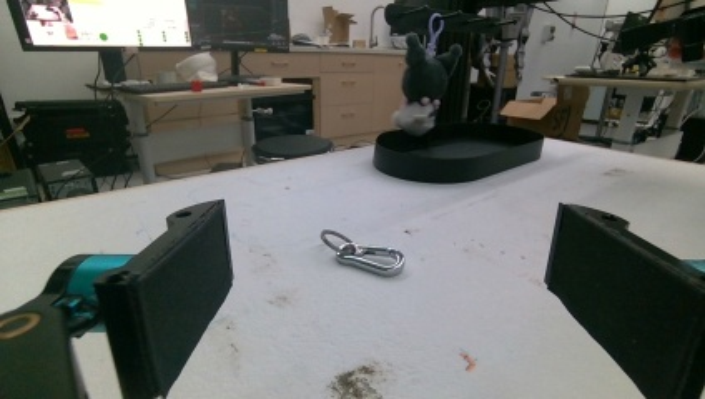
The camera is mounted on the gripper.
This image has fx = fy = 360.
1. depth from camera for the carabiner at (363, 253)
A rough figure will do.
~26 cm
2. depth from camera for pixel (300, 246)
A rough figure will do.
~28 cm
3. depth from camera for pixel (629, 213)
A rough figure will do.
~34 cm
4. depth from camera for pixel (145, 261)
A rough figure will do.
~6 cm
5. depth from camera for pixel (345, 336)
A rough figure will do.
~19 cm
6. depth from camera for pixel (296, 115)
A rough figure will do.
~282 cm
